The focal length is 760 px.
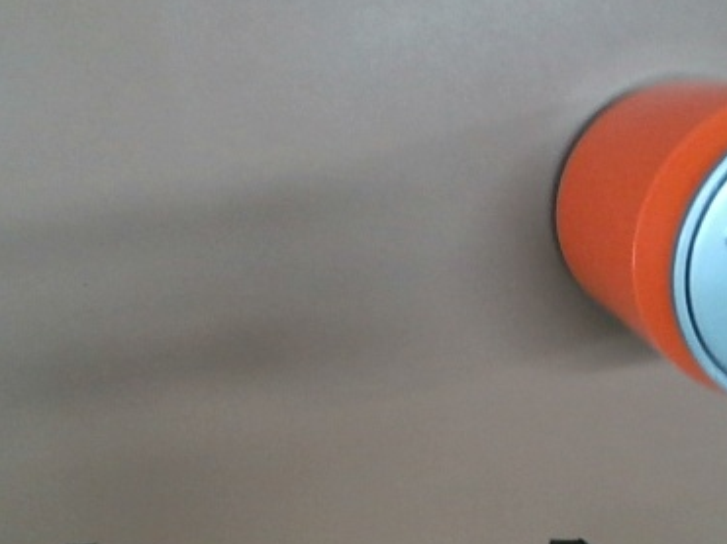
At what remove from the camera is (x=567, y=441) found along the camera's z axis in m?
0.613

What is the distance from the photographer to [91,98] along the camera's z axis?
0.543m

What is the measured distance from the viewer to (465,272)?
1.897ft

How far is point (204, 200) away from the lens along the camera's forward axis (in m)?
0.562

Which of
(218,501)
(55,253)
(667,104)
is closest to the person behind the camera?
(667,104)

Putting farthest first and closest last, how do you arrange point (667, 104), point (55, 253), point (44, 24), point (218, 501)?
point (218, 501), point (55, 253), point (44, 24), point (667, 104)

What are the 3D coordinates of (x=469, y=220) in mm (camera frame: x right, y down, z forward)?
(80, -39, 569)

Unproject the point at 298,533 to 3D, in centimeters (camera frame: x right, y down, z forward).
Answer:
(-5.3, 21.8, 62.9)

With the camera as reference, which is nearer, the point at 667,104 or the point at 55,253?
the point at 667,104

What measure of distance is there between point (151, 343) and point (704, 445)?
45.3 centimetres

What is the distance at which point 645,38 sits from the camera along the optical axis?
1.766ft

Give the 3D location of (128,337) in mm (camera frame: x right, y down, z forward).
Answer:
(-181, 51, 586)

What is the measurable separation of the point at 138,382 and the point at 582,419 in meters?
0.355

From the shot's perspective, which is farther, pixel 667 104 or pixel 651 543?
pixel 651 543

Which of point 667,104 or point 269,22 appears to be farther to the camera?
point 269,22

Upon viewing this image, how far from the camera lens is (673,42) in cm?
53.9

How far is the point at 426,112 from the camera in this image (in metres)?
0.549

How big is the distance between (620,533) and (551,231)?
0.270 metres

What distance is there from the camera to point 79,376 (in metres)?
0.593

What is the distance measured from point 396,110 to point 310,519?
0.338m

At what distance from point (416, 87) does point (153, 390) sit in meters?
0.308

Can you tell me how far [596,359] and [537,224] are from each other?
0.398 feet

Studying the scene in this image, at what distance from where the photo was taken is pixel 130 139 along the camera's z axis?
0.551 m
